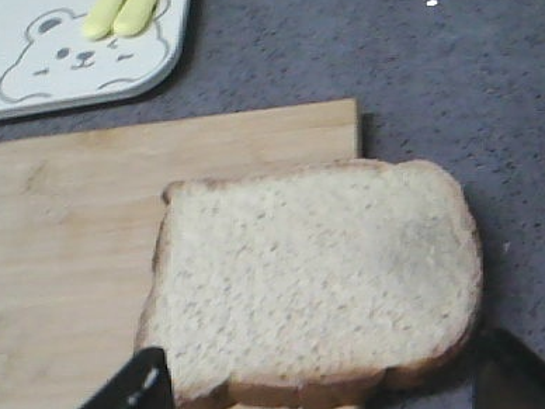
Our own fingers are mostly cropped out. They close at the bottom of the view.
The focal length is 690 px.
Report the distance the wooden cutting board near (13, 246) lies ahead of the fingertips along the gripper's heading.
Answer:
Estimated 21.5 centimeters.
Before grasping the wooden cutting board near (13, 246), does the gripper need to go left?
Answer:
yes
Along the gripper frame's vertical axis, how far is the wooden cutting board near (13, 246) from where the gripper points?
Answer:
It's 7.0 centimeters down in the gripper's frame.
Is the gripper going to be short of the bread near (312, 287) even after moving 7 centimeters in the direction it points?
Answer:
yes
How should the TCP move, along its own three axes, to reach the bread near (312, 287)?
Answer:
The gripper should go 0.5 centimeters left, 5.7 centimeters down and 14.7 centimeters forward.
